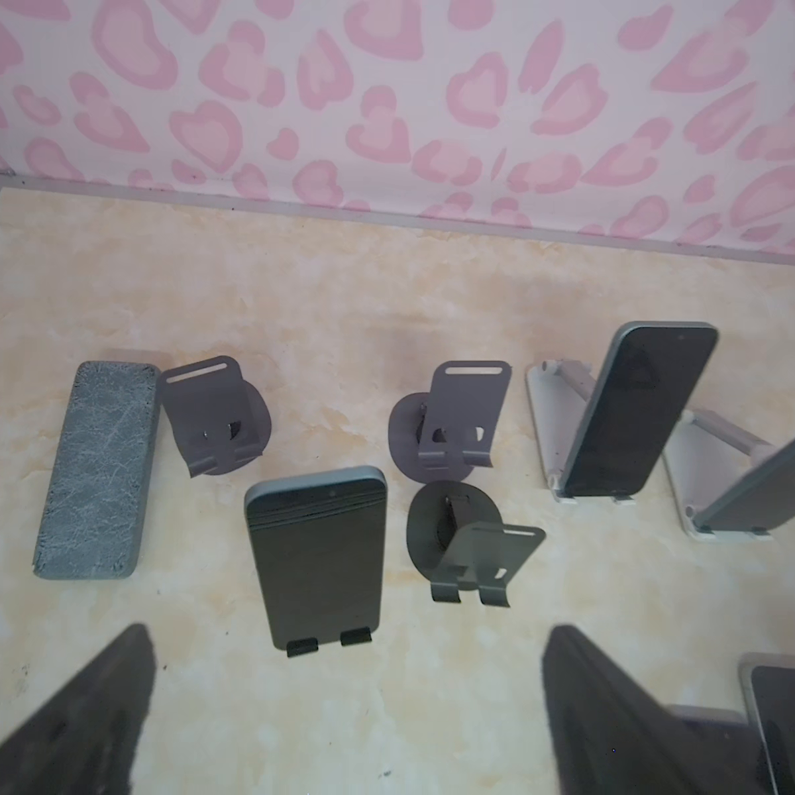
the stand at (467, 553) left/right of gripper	right
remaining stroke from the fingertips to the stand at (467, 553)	16 cm
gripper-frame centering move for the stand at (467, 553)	right by 8 cm; down by 14 cm
